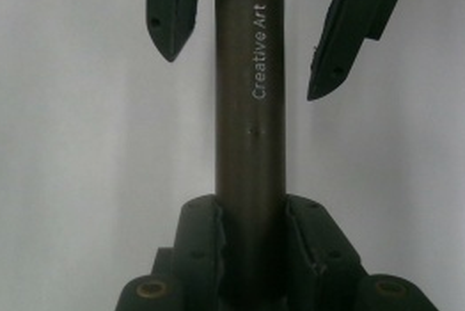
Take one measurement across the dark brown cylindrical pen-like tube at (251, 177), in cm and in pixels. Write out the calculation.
Real span: about 1.5 cm
Edges: (217, 177), (284, 177)
Span in the image = 284 - 217 = 67 px
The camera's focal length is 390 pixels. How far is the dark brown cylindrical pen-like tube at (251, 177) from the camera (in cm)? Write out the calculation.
Distance from the camera = focal length * real span / span in the image = 390 * 1.5 / 67 = 8.7 cm
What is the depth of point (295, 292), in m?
0.080
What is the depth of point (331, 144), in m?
0.163
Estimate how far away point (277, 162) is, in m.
0.084
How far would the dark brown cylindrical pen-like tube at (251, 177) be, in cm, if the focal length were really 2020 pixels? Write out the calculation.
Distance from the camera = focal length * real span / span in the image = 2020 * 1.5 / 67 = 45.2 cm
